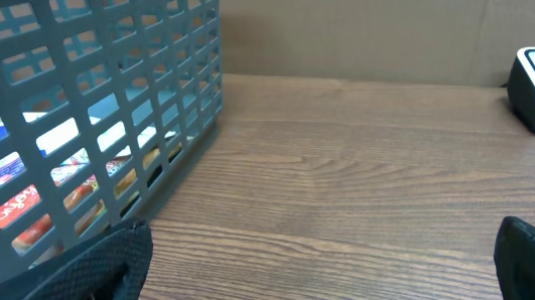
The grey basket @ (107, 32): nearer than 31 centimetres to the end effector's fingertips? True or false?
True.
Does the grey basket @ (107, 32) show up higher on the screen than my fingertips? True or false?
True.
